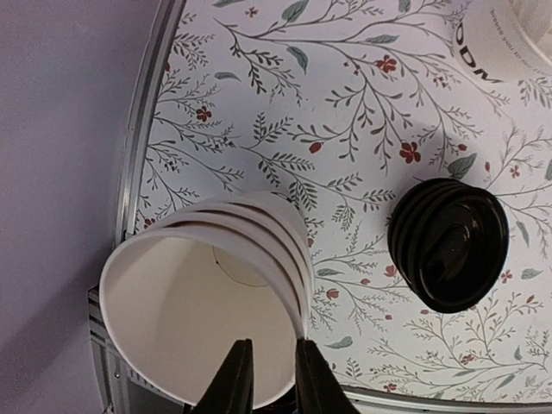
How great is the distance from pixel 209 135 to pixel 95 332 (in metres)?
0.32

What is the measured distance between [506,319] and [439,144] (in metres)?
0.21

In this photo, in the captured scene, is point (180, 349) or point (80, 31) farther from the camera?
point (80, 31)

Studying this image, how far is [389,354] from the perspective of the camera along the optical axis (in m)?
0.26

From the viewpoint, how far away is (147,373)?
109 millimetres

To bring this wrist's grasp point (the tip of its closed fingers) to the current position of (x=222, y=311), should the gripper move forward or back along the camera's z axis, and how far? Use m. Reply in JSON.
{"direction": "forward", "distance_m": 0.068}

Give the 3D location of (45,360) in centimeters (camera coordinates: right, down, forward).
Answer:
(-27.7, 19.2, 24.6)

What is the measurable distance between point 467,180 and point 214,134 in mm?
225

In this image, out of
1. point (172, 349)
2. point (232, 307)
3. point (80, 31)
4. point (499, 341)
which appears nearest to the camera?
point (172, 349)

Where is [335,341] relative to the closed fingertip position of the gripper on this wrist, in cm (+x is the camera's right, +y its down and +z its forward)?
(6.2, 8.7, 17.4)

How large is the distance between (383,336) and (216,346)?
192mm

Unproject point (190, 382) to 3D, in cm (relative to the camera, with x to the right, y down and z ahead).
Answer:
(-3.9, 8.4, 11.6)

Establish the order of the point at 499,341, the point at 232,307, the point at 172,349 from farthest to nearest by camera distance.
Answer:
the point at 499,341 > the point at 232,307 > the point at 172,349

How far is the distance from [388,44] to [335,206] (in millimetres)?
146

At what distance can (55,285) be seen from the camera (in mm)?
258

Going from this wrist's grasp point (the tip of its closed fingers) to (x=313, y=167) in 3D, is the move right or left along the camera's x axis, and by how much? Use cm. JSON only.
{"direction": "right", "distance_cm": 3.2}

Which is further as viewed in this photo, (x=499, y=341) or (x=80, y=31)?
(x=499, y=341)

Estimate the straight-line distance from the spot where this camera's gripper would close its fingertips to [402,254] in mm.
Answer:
127

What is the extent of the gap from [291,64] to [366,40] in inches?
2.64

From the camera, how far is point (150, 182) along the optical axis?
27.0cm

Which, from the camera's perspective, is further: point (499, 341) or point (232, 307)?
point (499, 341)

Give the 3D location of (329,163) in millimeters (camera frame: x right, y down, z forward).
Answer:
(46, -32, 237)

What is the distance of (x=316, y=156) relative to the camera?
23.7 cm

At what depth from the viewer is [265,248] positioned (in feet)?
0.35

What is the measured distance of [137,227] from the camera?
0.28m

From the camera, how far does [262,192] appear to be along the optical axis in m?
0.24

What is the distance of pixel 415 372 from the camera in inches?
10.18
